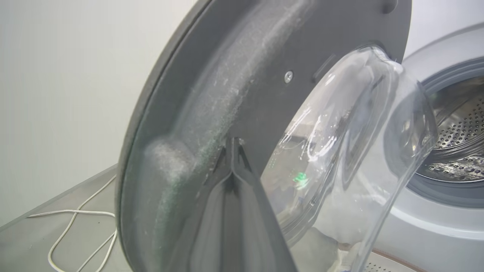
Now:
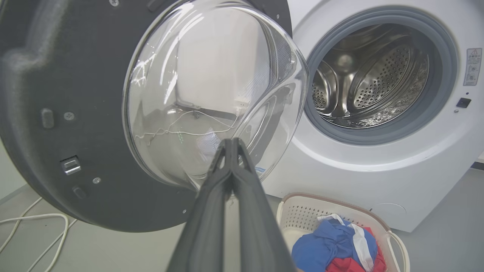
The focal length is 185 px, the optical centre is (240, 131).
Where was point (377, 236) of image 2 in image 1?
out of view
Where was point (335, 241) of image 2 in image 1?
out of view
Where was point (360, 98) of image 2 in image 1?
[439, 138]
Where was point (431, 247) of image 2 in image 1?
out of view
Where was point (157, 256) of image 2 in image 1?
out of view
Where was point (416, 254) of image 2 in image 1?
out of view
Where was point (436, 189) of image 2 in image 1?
out of view
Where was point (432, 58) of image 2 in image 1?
out of view
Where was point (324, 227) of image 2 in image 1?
out of view
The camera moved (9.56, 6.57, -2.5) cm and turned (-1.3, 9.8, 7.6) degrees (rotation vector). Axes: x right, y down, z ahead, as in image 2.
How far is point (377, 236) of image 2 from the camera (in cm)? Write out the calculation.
In image 1: out of view, so can't triangulate
Depth by eye ≈ 49.6 cm
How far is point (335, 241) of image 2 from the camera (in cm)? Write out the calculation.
In image 1: out of view, so can't triangulate
Depth by eye ≈ 48.1 cm
